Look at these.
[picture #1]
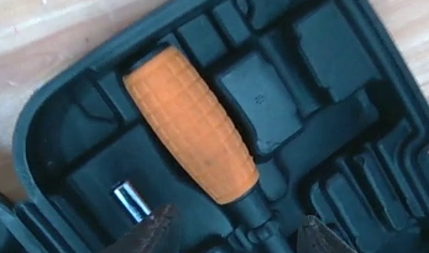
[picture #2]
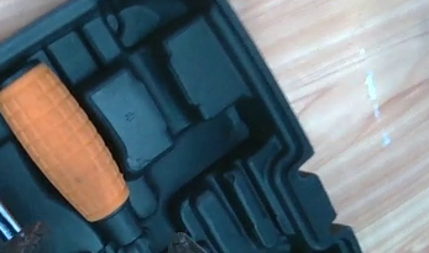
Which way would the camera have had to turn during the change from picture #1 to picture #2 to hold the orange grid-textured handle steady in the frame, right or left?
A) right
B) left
B) left
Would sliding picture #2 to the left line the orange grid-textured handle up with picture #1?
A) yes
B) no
B) no
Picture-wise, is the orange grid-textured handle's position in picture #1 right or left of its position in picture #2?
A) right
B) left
A) right
